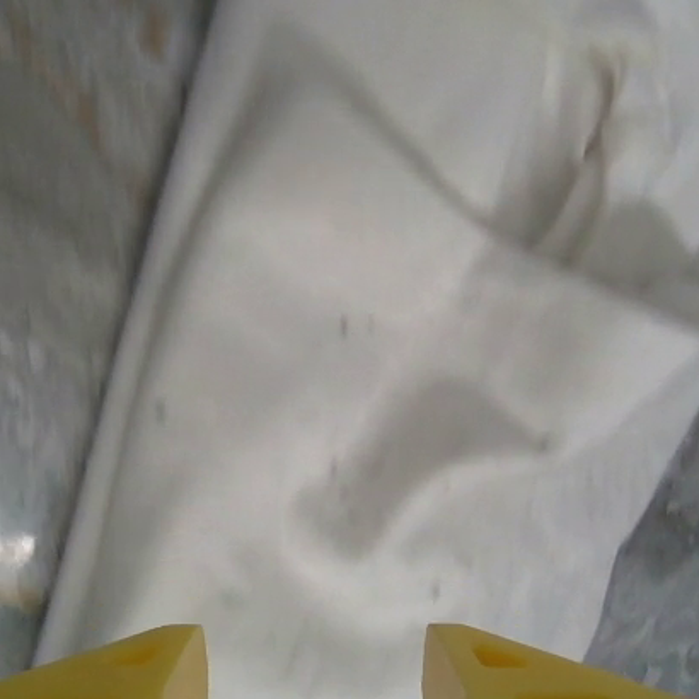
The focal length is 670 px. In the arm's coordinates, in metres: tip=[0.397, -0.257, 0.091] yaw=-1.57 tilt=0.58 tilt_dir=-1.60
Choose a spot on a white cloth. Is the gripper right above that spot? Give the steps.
White cloth: pixel (439, 323)
Spot straight below the gripper: (132, 444)
Offset right in the picture ~ 0.081 m
Offset up in the picture ~ 0.015 m
Picture right, in the arm's axes = (cos(yaw), sin(yaw)) = (cos(-1.57), sin(-1.57)) = (0.001, -1.000)
Picture up, in the arm's axes = (-sin(yaw), cos(yaw)) = (1.000, 0.001)
Move = offset right * picture right + offset up * picture up = 0.081 * (0.001, -1.000) + 0.015 * (1.000, 0.001) = (0.015, -0.081) m
Goal = tip + move = (0.397, -0.257) + (0.015, -0.081) = (0.412, -0.338) m
Distance to move = sqrt(0.015**2 + (-0.081)**2) = 0.082 m
Lined up (within 0.02 m)? 0.082 >= 0.02, so no
